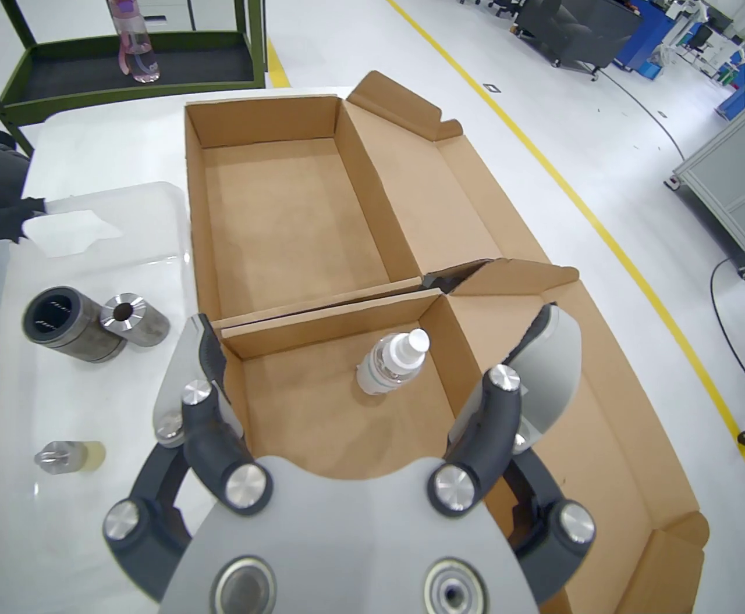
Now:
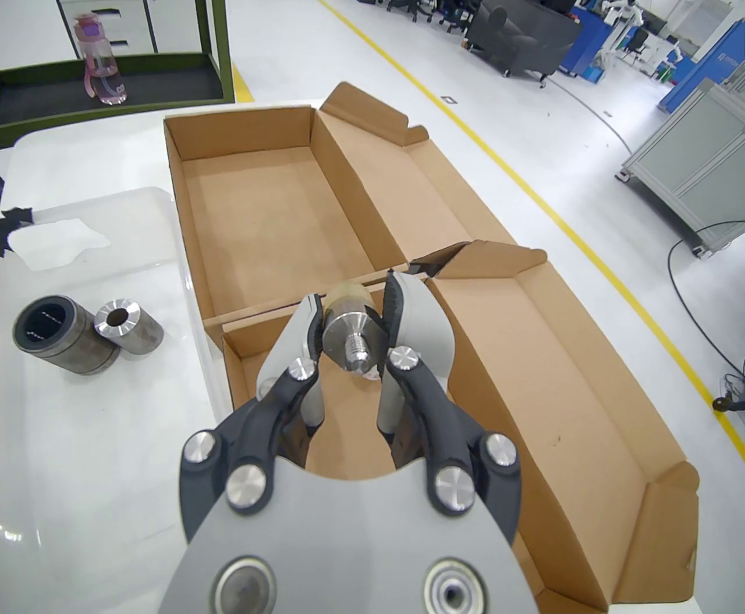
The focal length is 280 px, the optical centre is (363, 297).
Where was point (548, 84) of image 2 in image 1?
[600, 77]
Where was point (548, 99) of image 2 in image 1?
[599, 93]
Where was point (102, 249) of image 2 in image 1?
[115, 239]
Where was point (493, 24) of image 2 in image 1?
[546, 9]
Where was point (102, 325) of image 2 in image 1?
[108, 321]
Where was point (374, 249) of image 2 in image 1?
[389, 254]
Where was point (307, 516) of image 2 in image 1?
on the gripper
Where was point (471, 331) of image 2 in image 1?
[482, 356]
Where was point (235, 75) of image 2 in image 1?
[270, 54]
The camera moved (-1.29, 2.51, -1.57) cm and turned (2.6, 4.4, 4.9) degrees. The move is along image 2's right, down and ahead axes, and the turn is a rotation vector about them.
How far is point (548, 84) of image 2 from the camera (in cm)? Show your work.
Match in image 1: (600, 77)
Lens distortion: too large to triangulate
Depth by eye ≈ 308.6 cm
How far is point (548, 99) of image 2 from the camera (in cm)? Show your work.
Match in image 1: (599, 93)
Lens distortion: too large to triangulate
Depth by eye ≈ 275.2 cm
